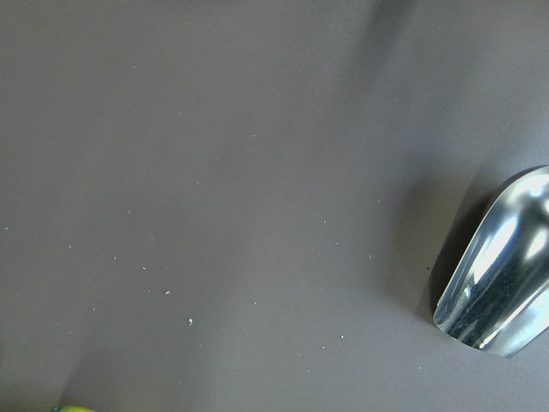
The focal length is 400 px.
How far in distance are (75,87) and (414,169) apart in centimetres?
25.8

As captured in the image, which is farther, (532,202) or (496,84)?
(496,84)

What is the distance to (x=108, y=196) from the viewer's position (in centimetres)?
28.8

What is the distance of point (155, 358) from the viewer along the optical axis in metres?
0.292

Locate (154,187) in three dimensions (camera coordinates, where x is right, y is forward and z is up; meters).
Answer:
(-0.088, 0.290, 0.013)

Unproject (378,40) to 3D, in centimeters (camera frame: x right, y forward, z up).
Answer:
(7.8, 30.0, 12.4)

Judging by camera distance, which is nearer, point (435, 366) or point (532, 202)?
point (532, 202)

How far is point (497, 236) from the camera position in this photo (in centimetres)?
28.3

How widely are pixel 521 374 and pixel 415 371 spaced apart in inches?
3.40

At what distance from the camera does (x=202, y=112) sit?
11.50 inches

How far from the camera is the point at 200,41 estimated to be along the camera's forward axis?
29.2cm

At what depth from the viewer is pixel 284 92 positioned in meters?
0.296

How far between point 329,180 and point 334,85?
0.072 meters

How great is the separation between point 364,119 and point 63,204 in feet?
0.753

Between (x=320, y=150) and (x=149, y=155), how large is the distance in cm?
12.6

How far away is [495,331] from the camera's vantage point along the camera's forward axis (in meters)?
0.288

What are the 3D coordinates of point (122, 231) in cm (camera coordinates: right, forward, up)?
(-11.2, 28.9, -1.9)

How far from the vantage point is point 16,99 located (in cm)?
28.4

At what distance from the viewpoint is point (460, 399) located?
1.006 ft

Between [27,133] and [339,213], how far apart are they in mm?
234
